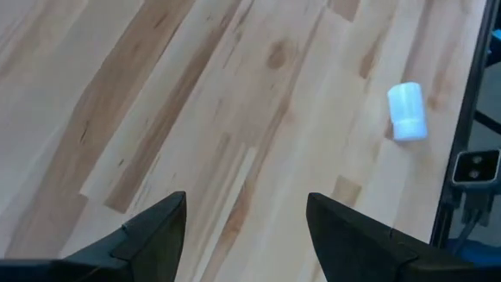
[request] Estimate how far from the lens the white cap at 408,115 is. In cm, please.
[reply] 31.3 centimeters
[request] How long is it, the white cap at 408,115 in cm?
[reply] 6.5 centimeters
